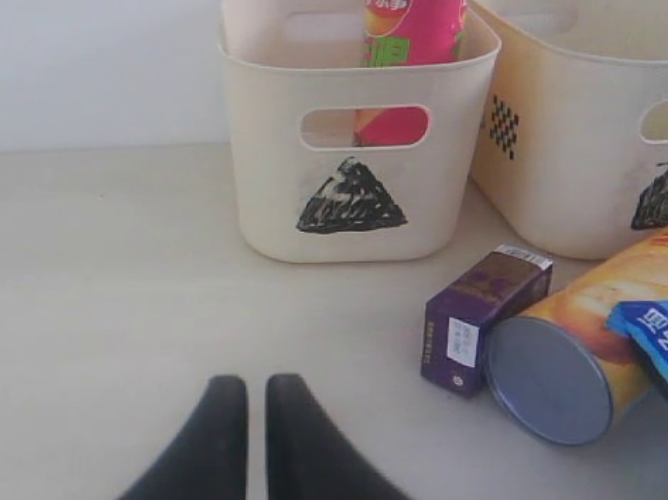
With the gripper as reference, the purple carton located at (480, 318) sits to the right.
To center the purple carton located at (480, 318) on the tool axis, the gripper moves 11 cm right and 8 cm down.
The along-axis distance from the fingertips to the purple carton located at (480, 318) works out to 22 cm.
